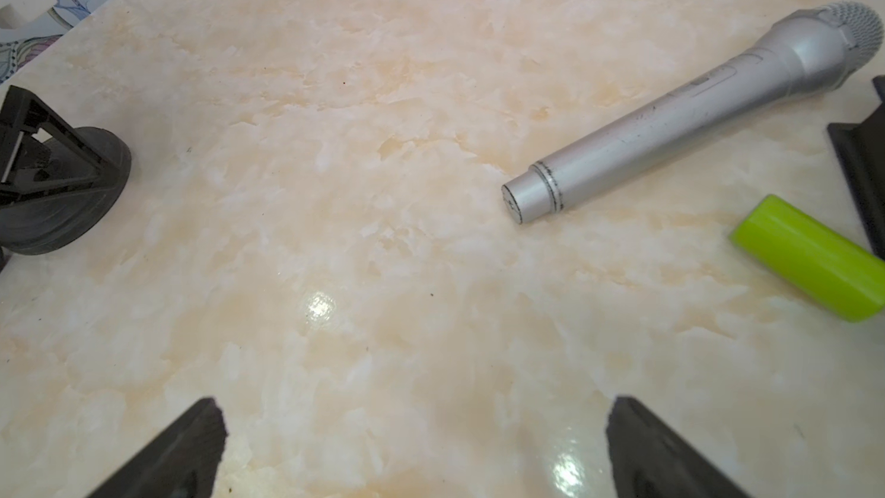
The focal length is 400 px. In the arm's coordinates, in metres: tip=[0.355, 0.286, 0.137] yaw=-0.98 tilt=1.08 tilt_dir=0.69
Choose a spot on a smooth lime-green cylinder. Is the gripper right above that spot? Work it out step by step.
Smooth lime-green cylinder: pixel (849, 281)
Going straight down, the gripper lands at: (461, 464)
Gap right in the image ≈ 0.189 m
Gap up in the image ≈ 0.066 m
Image right, in the arm's axes = (cos(yaw), sin(yaw)) = (cos(-0.98), sin(-0.98)) = (0.557, -0.830)
Image up, in the arm's axes = (-sin(yaw), cos(yaw)) = (0.830, 0.557)
Move = gap right · image right + gap up · image up = 0.189 · (0.557, -0.830) + 0.066 · (0.830, 0.557) = (0.160, -0.120) m
Target = tip + move = (0.355, 0.286) + (0.160, -0.120) = (0.515, 0.166) m
Distance to move = √(0.160² + (-0.120)²) = 0.200 m
Lined up (within 0.02 m)? 0.200 ≥ 0.02, so no
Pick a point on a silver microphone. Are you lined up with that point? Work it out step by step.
Silver microphone: pixel (825, 41)
Going straight down, the gripper lands at: (461, 464)
Gap right in the image ≈ 0.230 m
Gap up in the image ≈ 0.194 m
Image right, in the arm's axes = (cos(yaw), sin(yaw)) = (cos(-0.98), sin(-0.98)) = (0.557, -0.830)
Image up, in the arm's axes = (-sin(yaw), cos(yaw)) = (0.830, 0.557)
Move = gap right · image right + gap up · image up = 0.230 · (0.557, -0.830) + 0.194 · (0.830, 0.557) = (0.289, -0.083) m
Target = tip + move = (0.355, 0.286) + (0.289, -0.083) = (0.644, 0.203) m
Distance to move = √(0.289² + (-0.083)²) = 0.301 m
Lined up (within 0.02 m)? 0.301 ≥ 0.02, so no
